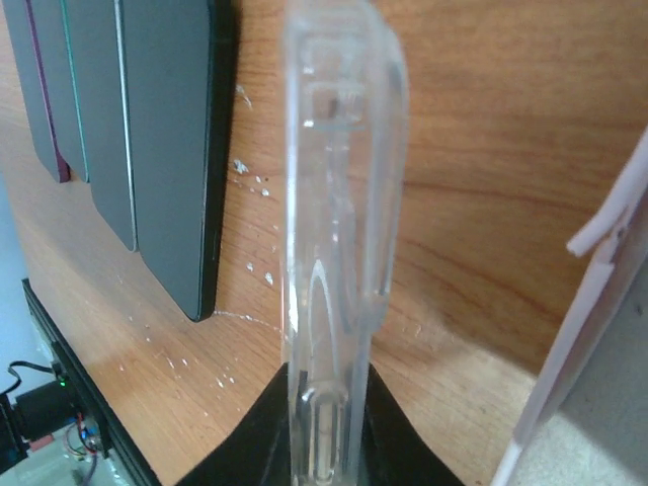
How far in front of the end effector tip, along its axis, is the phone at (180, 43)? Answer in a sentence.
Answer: To be level with the phone at (180, 43), the gripper must still advance 0.083 m.
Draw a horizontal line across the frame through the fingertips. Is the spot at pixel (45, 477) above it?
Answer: No.
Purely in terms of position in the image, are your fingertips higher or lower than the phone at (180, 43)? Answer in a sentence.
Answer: In the image, the fingertips appear lower than the phone at (180, 43).
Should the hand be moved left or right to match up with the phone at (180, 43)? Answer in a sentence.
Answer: Relative to the end effector, the phone at (180, 43) falls on the left.
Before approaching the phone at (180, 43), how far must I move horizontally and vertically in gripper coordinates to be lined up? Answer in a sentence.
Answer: It's 0.053 m to the left and 0.071 m up in the gripper's frame.
